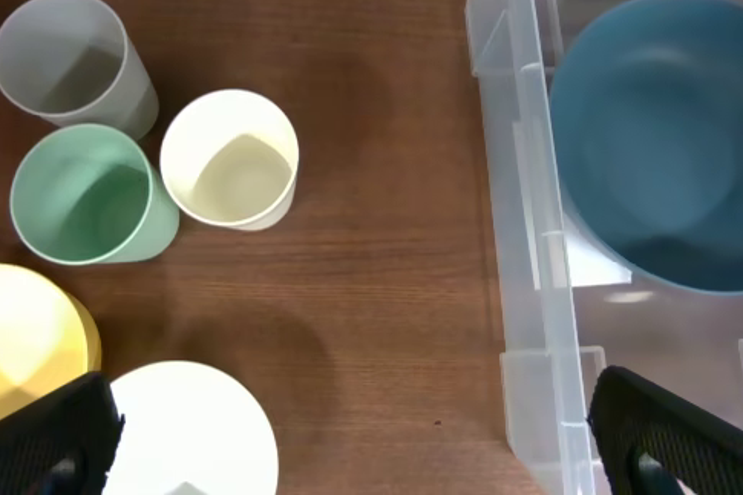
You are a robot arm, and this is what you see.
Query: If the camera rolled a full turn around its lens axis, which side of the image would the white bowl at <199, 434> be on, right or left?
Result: left
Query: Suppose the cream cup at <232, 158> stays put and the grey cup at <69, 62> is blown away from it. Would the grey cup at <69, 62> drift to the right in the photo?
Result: no
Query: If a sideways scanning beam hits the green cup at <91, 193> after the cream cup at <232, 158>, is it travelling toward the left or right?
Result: left
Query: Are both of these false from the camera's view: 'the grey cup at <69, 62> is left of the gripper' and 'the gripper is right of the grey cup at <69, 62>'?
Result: no
